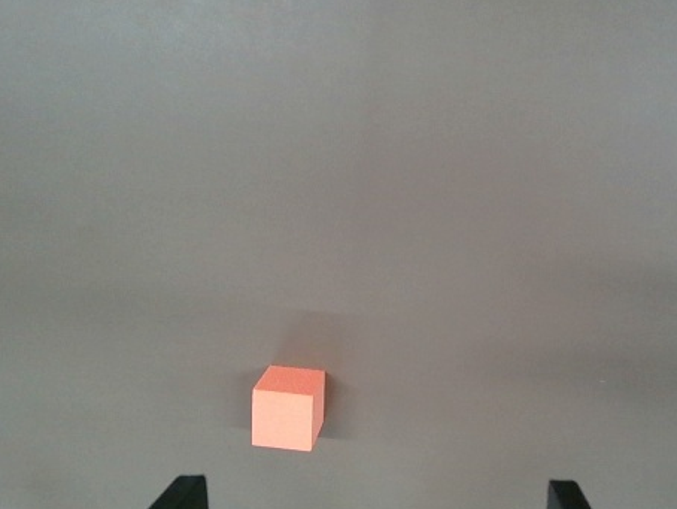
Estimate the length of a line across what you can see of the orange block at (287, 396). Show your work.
Real size ≈ 8.2 cm
Endpoints: (285, 448), (289, 367)
Size in pixels = √((289 − 285)² + (448 − 367)²) = 81 px
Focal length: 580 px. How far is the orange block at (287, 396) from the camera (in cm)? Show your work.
Depth = focal length × real size ÷ size in pixels = 580 × 8.2 ÷ 81 = 58.7 cm
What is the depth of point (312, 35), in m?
0.523
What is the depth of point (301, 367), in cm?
61.7
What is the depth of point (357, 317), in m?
0.599
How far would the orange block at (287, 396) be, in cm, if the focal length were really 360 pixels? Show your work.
Depth = focal length × real size ÷ size in pixels = 360 × 8.2 ÷ 81 = 36.4 cm
